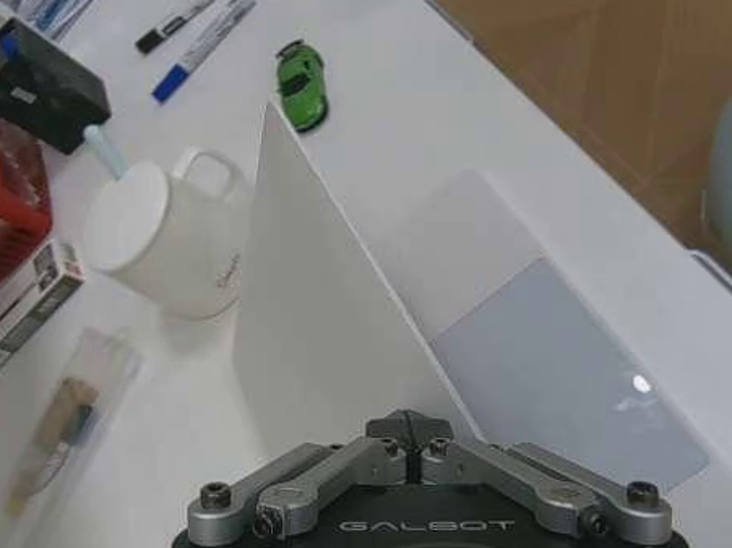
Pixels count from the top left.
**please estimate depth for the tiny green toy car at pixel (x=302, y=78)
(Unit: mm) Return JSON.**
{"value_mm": 509}

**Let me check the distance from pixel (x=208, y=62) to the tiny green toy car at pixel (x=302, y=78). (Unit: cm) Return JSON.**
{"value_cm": 15.1}

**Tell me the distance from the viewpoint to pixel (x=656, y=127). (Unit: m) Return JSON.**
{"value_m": 1.139}

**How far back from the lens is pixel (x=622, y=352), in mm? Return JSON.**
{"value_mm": 320}

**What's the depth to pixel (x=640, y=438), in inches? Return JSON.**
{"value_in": 11.8}

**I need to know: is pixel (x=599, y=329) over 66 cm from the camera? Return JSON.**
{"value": false}

